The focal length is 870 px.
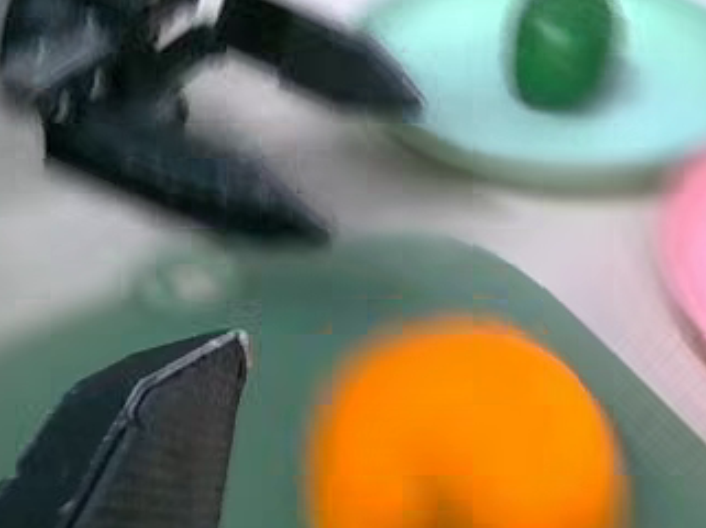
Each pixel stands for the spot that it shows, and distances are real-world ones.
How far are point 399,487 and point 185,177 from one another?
0.332 ft

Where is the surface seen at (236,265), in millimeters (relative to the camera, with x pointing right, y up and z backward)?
(-41, -1, -319)

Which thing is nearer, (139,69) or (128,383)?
(128,383)

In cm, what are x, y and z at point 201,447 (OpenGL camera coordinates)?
(-1.5, -1.8, -8.7)

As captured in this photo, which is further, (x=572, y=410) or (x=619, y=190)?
(x=619, y=190)

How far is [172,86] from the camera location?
28.2cm

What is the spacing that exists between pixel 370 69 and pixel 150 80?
6.8 cm

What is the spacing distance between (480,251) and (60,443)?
26.0 cm

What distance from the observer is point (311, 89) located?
296 mm

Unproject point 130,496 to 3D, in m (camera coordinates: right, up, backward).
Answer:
(-0.017, -0.018, -0.070)

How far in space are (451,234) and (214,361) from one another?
0.244 m

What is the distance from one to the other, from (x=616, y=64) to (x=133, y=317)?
0.272m

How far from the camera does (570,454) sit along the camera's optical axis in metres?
0.181

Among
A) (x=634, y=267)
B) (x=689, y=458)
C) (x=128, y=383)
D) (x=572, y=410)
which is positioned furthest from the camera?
(x=634, y=267)

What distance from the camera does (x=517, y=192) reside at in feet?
1.146

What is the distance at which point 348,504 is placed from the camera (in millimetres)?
177

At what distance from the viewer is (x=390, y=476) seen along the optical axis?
0.585ft

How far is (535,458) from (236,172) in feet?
0.353

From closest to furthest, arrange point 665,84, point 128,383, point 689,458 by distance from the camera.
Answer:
point 128,383 → point 689,458 → point 665,84

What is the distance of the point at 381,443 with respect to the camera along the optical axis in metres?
0.185

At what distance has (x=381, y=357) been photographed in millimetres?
203

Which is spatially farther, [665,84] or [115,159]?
[665,84]

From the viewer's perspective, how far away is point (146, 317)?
297 millimetres
